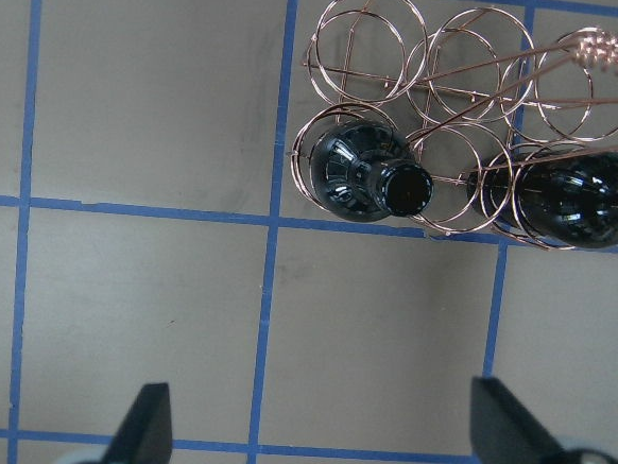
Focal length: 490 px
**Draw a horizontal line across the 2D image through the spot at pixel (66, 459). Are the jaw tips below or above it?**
Above

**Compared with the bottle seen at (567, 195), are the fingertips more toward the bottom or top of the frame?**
Bottom

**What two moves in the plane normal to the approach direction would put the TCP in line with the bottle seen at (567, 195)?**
Right by 18.0 cm / up by 5.0 cm

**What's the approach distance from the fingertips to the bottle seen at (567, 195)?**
~18.0 cm

